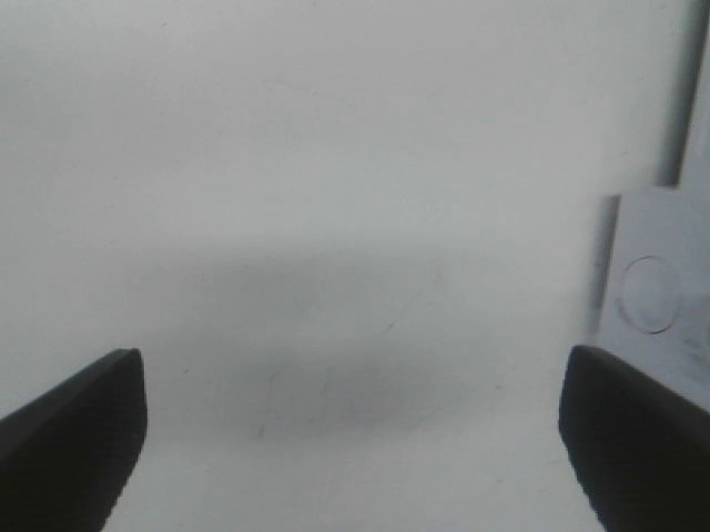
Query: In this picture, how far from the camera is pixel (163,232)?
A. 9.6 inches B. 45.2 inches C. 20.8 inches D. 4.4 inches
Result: A.
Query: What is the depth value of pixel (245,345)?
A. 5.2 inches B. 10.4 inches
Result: B.
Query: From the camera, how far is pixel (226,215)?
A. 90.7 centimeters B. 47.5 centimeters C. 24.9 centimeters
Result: C.
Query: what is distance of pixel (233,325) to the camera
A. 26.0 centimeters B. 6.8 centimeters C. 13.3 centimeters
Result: A.
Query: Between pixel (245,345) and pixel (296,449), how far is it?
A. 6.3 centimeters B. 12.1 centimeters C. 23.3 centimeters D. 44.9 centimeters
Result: A.
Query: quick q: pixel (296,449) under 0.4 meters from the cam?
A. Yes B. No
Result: A.
